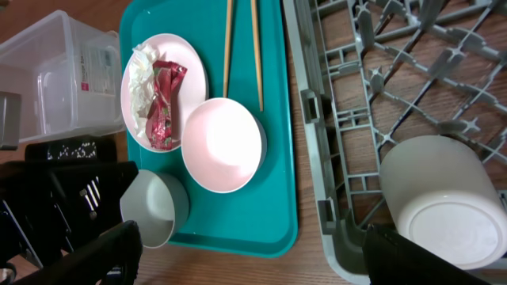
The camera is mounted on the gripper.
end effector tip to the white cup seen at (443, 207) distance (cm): 12.9
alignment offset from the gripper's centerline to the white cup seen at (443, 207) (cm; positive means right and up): 11.5, -2.8
